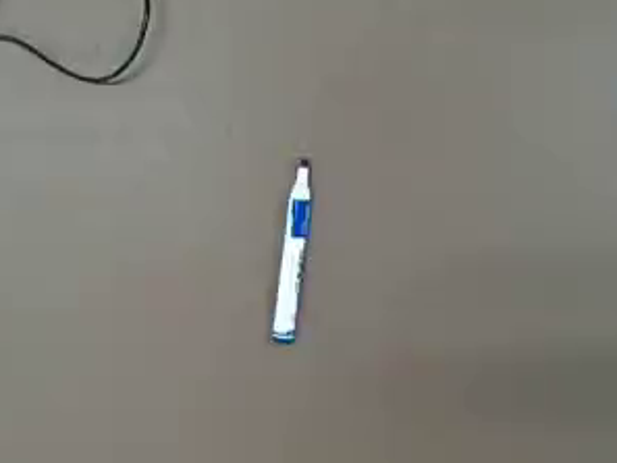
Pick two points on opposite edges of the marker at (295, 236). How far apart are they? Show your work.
Actual span ~ 13.6 cm
Edges: (282, 343), (305, 160)
Apparent span = sqrt((305 - 282)**2 + (343 - 160)**2) = 184 px
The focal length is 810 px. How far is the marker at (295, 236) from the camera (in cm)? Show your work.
Distance from the camera = focal length * actual span / apparent span = 810 * 13.6 / 184 = 59.9 cm
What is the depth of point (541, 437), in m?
0.61
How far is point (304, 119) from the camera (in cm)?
59.5
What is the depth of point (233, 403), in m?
0.61
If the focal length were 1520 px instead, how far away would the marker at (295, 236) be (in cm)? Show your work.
Distance from the camera = focal length * actual span / apparent span = 1520 * 13.6 / 184 = 112.3 cm
